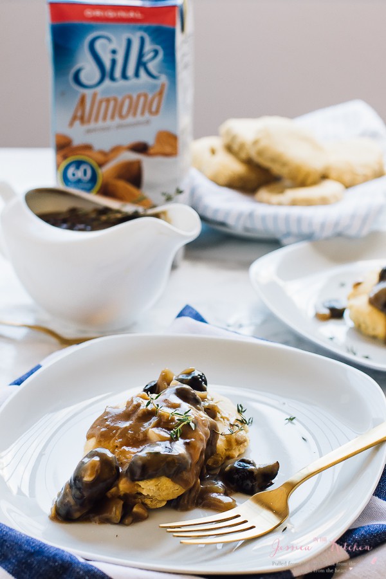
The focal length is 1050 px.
The length of the dark mushroom piece at (87, 484) is about 3.4 cm.
The longest measurement of the biscuit at (276, 147) is around 7.8 cm.
The image puts the dark mushroom piece at (87, 484) at a depth of 43.0 cm.
Comparing the thyme sprig at (177, 415) with the biscuit at (276, 147), the object at greater depth is the biscuit.
